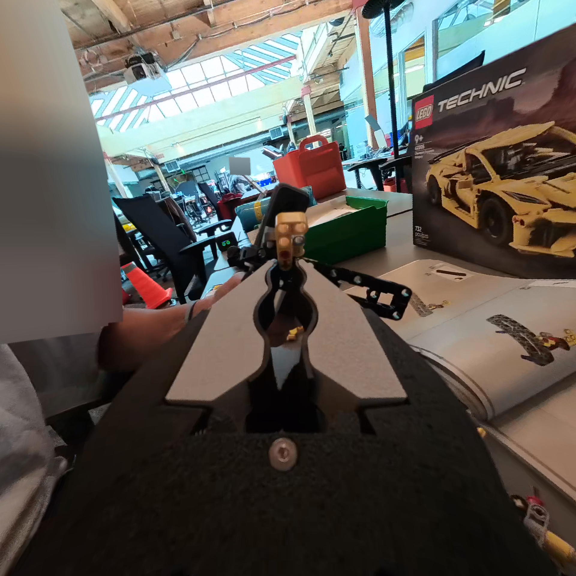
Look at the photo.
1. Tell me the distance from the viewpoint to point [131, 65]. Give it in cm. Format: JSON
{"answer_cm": 353}
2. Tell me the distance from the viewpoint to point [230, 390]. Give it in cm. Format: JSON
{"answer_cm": 7}
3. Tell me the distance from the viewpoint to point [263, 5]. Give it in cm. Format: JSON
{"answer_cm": 365}
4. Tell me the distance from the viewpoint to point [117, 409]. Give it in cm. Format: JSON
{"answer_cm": 6}
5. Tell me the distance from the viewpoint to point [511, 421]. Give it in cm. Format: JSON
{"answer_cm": 19}
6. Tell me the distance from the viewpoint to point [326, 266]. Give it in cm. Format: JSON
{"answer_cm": 16}
